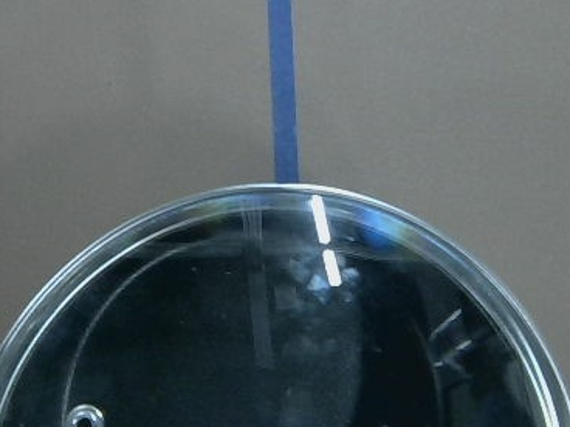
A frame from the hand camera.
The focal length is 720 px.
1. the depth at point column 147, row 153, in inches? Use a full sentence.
In camera coordinates, point column 147, row 153 has a depth of 11.4 in.
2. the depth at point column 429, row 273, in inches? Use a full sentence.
In camera coordinates, point column 429, row 273 has a depth of 8.9 in.
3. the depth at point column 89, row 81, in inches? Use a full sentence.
In camera coordinates, point column 89, row 81 has a depth of 11.3 in.
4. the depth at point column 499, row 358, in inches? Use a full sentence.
In camera coordinates, point column 499, row 358 has a depth of 9.0 in.
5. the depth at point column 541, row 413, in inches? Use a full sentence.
In camera coordinates, point column 541, row 413 has a depth of 8.6 in.
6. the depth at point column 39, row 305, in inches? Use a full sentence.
In camera coordinates, point column 39, row 305 has a depth of 7.8 in.
